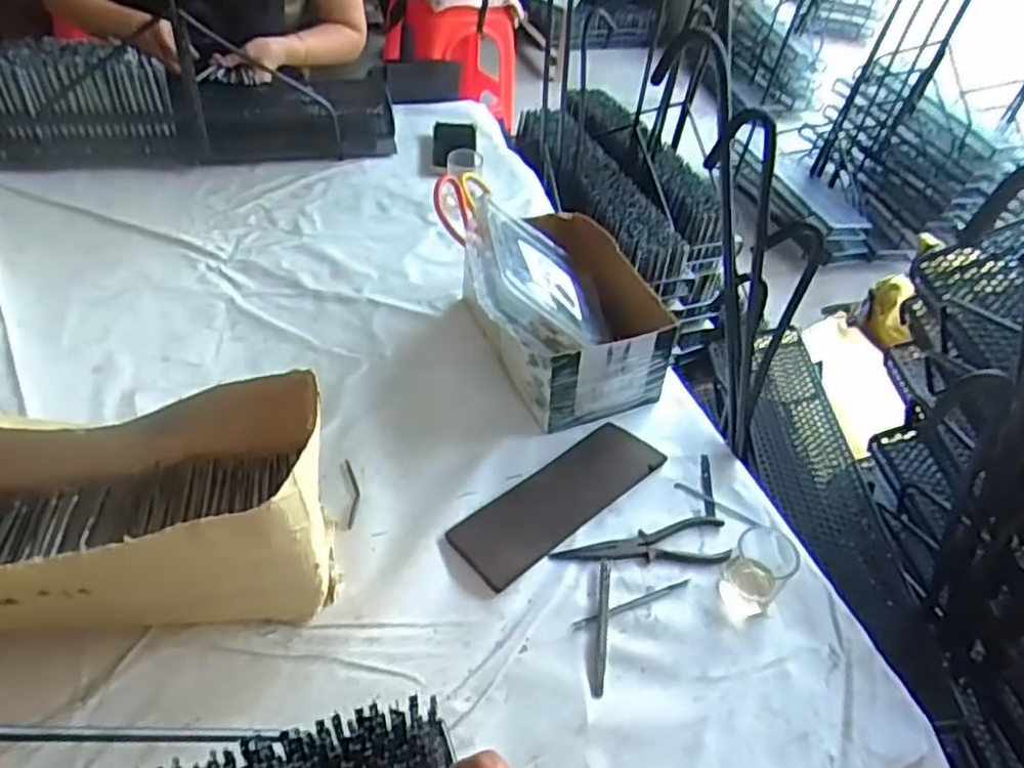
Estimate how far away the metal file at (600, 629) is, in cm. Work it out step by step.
Edge pixels: (607, 562), (596, 698)
Physical size: about 12.8 cm
Apparent size = sqrt((607 - 596)^2 + (698 - 562)^2) = 136 px
Focal length: about 720 px
Distance from the camera = focal length * physical size / apparent size = 720 * 12.8 / 136 = 67.8 cm
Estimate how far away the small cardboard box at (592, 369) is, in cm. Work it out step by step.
Edge pixels: (528, 218), (636, 408)
Physical size: about 28.0 cm
Apparent size = sqrt((636 - 528)^2 + (408 - 218)^2) = 219 px
Distance from the camera = focal length * physical size / apparent size = 720 * 28.0 / 219 = 92.1 cm
